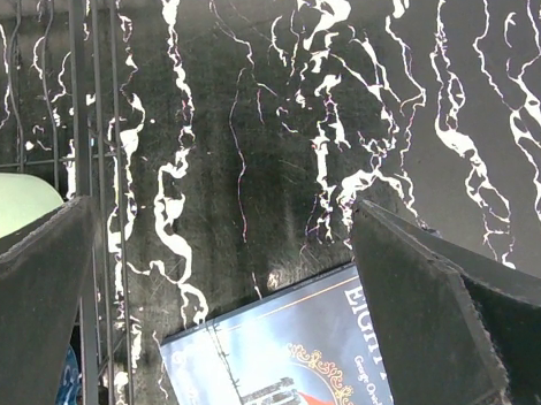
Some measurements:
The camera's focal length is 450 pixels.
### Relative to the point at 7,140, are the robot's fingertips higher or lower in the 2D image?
Lower.

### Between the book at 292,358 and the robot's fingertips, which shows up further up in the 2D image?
The robot's fingertips.

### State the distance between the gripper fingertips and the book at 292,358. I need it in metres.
Around 0.202 metres.

